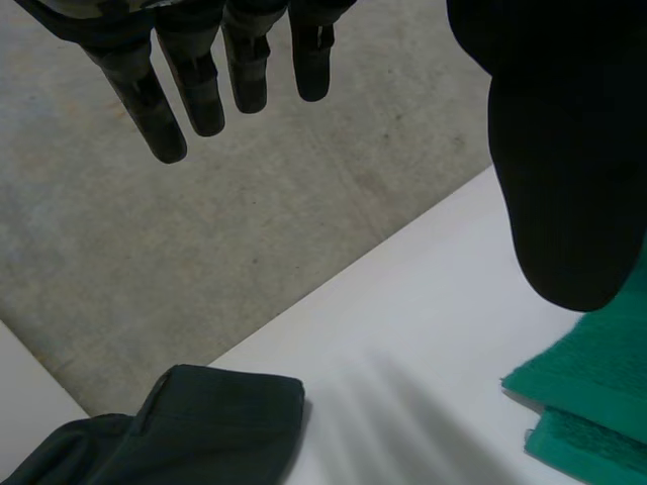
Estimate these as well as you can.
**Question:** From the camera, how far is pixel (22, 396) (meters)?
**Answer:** 0.560 meters

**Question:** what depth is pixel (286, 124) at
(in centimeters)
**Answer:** 65.3 centimeters

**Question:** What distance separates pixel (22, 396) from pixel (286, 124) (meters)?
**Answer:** 0.561 meters

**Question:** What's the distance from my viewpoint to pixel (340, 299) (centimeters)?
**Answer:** 57.1 centimeters

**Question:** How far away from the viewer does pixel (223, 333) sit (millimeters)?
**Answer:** 672 millimeters

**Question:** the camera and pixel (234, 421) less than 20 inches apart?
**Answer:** yes

